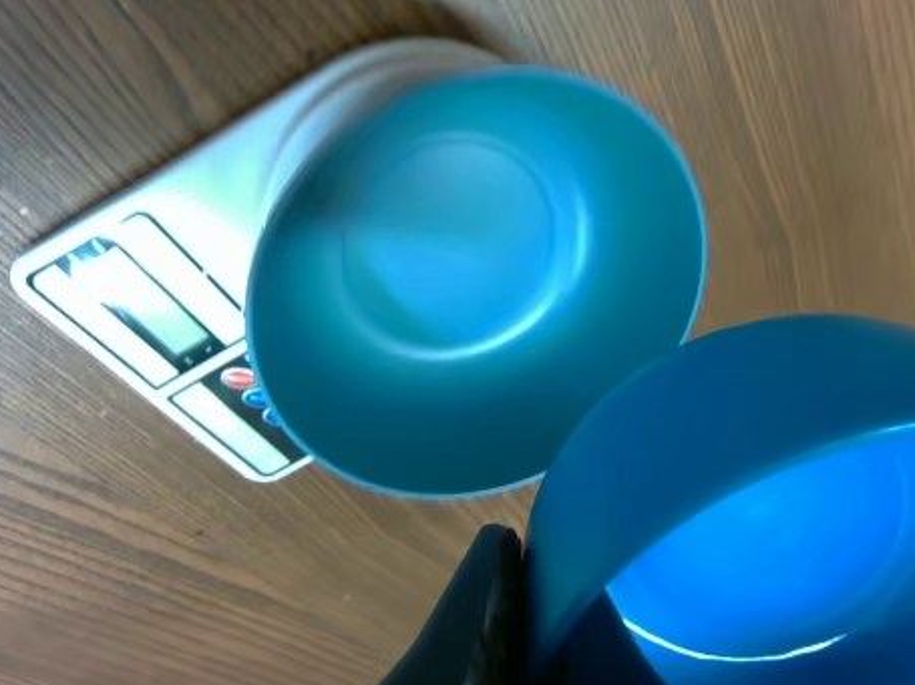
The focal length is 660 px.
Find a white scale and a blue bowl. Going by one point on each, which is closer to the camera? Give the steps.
White scale: pixel (135, 280), depth: about 25.8 cm
Blue bowl: pixel (479, 272), depth: about 29.8 cm
Compare the depths: 25.8 < 29.8
Answer: white scale
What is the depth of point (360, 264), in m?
0.277
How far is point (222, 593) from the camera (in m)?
0.378
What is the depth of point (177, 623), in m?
0.376
